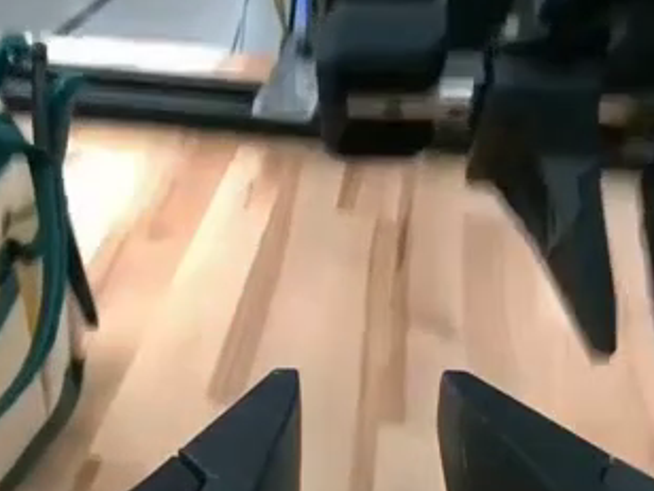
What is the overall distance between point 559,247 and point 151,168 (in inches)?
15.10

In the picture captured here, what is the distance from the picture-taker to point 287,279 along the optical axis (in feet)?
1.380

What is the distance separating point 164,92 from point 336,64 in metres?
0.437

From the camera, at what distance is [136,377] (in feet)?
1.143

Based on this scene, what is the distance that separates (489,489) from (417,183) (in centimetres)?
44.7

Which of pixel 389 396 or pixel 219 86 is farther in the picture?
pixel 219 86

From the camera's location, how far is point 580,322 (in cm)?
19.3

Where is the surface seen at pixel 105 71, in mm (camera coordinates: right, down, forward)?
(-203, -159, 631)

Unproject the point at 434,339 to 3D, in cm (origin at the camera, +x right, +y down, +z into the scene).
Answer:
(6.0, 5.2, 38.5)

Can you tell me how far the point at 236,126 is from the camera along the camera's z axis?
22.27 inches

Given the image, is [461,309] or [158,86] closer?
[461,309]

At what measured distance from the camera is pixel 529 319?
15.85 inches

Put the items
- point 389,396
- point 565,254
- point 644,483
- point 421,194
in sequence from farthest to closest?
point 421,194 → point 389,396 → point 565,254 → point 644,483

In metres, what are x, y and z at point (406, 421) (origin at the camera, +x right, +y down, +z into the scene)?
(0.039, 0.087, 0.335)

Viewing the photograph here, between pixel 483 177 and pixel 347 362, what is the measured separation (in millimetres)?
164

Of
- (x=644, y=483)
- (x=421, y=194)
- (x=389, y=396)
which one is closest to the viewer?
(x=644, y=483)

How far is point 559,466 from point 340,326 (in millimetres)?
318

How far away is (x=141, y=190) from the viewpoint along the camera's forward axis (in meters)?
0.494

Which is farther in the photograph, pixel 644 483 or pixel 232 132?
pixel 232 132

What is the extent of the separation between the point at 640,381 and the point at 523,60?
233 millimetres

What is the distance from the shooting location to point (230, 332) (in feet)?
1.248

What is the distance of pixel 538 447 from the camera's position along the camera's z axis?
7.7cm

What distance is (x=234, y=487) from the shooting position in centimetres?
6.6
